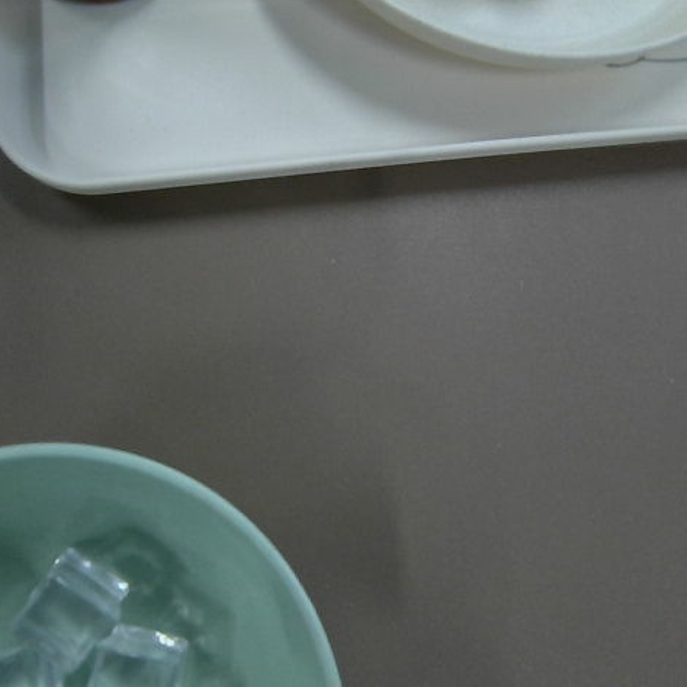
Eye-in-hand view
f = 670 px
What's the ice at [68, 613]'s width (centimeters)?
About 2.4 centimeters across.
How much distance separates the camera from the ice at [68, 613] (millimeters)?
Close to 189 millimeters.
